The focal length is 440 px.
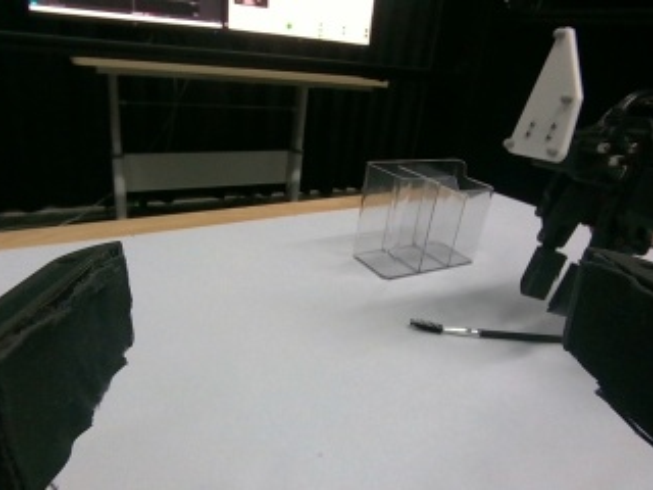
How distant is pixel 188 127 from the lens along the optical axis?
2032 mm

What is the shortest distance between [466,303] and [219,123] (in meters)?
1.920

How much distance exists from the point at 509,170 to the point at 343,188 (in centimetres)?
151.4

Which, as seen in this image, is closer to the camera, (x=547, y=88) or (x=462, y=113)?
(x=547, y=88)

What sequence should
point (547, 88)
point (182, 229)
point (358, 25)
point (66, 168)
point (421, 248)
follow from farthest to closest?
point (358, 25) > point (66, 168) > point (182, 229) > point (421, 248) > point (547, 88)

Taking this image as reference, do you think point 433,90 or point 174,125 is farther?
point 174,125

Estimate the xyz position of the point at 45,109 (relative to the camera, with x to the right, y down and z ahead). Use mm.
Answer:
(-1150, -557, 1754)

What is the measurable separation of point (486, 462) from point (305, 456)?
0.328 ft

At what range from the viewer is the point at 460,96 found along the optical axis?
150.8cm

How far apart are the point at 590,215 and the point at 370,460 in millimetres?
242

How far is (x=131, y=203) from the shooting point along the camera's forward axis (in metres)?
2.097

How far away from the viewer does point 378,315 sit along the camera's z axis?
372 mm

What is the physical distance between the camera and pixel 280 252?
18.15 inches

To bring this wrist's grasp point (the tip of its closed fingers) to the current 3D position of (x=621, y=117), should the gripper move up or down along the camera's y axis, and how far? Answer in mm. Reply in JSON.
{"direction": "up", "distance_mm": 90}

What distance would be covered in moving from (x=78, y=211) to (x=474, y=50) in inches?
68.80

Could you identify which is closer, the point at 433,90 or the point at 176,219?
the point at 176,219

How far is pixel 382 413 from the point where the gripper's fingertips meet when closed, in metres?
0.184

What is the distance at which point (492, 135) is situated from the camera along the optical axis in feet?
4.713

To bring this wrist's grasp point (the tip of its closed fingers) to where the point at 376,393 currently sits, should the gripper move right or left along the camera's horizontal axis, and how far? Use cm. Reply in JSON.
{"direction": "right", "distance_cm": 2.8}

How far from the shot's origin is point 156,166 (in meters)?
1.718

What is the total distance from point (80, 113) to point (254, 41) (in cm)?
81.5

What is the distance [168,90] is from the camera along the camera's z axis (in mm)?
1904

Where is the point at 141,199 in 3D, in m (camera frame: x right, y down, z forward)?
(-0.914, -0.227, 2.150)

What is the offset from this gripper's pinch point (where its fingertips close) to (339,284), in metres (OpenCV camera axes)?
(0.008, 0.029, 0.298)

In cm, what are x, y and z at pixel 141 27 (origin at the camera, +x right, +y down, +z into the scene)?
(-75.3, -88.6, 176.3)

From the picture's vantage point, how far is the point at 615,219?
0.972ft

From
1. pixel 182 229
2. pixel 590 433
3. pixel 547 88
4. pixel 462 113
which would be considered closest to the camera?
pixel 590 433
